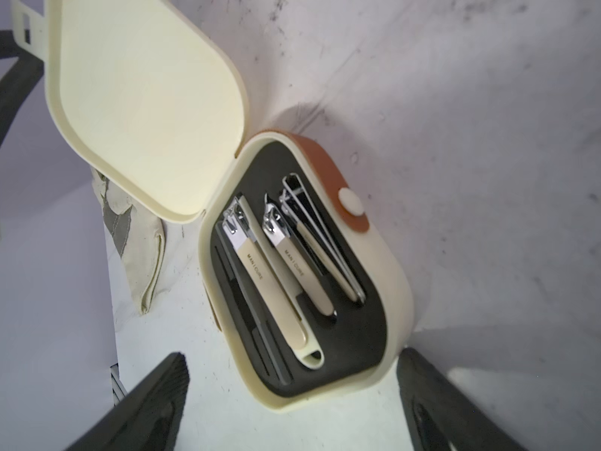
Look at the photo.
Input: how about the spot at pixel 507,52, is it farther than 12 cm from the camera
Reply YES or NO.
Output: NO
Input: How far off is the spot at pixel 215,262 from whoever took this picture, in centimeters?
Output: It's roughly 15.3 cm from the lens.
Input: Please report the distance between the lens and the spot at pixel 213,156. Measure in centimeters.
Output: 13.4 cm, roughly.
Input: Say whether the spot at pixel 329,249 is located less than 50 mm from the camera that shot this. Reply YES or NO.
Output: NO
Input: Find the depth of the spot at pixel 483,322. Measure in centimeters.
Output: The depth is 8.2 cm.
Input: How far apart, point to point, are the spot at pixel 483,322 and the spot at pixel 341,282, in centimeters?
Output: I get 4.5 cm.
